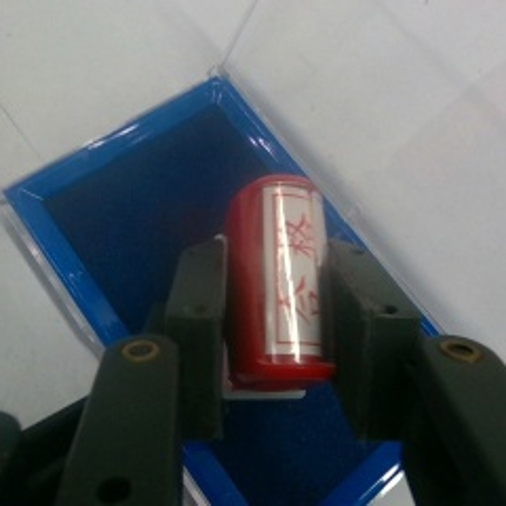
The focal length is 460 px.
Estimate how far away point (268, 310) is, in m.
0.090
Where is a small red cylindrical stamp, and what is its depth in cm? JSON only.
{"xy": [277, 237], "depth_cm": 9.5}
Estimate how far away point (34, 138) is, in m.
0.162
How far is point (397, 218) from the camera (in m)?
0.171
